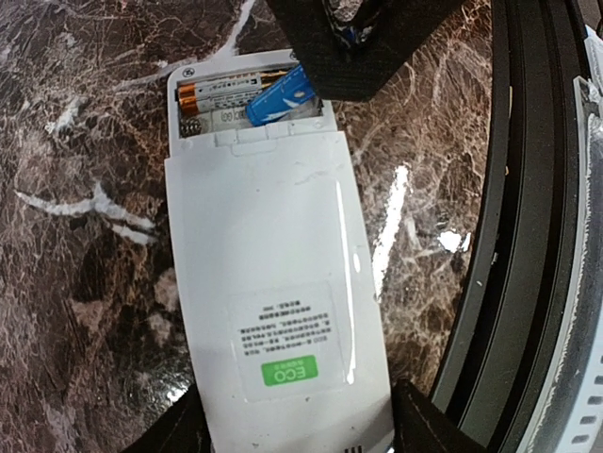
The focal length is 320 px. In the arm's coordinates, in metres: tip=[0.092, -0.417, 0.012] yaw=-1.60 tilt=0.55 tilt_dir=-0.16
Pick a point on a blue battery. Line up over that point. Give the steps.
Blue battery: pixel (292, 90)
Spot straight below the gripper: (301, 399)
Error right in the picture ≈ -0.003 m
Error up in the picture ≈ 0.090 m
Picture right, in the arm's axes = (cos(yaw), sin(yaw)) = (cos(-1.60), sin(-1.60)) = (-0.029, -1.000)
Picture up, in the arm's axes = (-sin(yaw), cos(yaw)) = (1.000, -0.029)
Move = error right × picture right + error up × picture up = -0.003 × (-0.029, -1.000) + 0.090 × (1.000, -0.029) = (0.090, 0.000) m
New position = tip + move = (0.092, -0.417) + (0.090, 0.000) = (0.182, -0.417) m
Length of the move = √(0.090² + 0.000²) = 0.090 m
Lined up before moving (within 0.02 m)? 0.090 ≥ 0.02, so no
